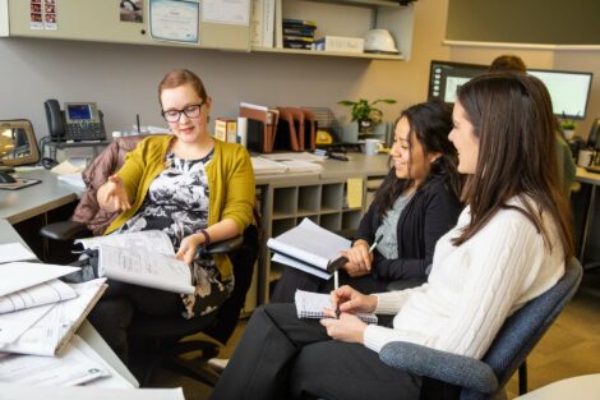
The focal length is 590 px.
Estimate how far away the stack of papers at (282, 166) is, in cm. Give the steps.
Endpoints: (252, 165), (322, 166)
True size ~ 33.6 cm
Size in pixels = sqrt((322 - 252)**2 + (166 - 165)**2) = 70 px
Distance = focal length * true size / size in pixels = 590 * 33.6 / 70 = 283.2 cm
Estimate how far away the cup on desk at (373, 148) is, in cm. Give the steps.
Endpoints: (364, 147), (383, 147)
True size ~ 11.2 cm
Size in pixels = 383 - 364 = 19 px
Distance = focal length * true size / size in pixels = 590 * 11.2 / 19 = 347.8 cm
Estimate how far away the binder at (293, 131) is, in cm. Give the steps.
Endpoints: (291, 107), (291, 150)
True size ~ 23.8 cm
Size in pixels = 150 - 107 = 43 px
Distance = focal length * true size / size in pixels = 590 * 23.8 / 43 = 326.6 cm
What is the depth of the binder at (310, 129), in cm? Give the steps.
Endpoints: (309, 109), (311, 150)
True size ~ 23.5 cm
Size in pixels = sqrt((311 - 309)**2 + (150 - 109)**2) = 41 px
Distance = focal length * true size / size in pixels = 590 * 23.5 / 41 = 338.2 cm
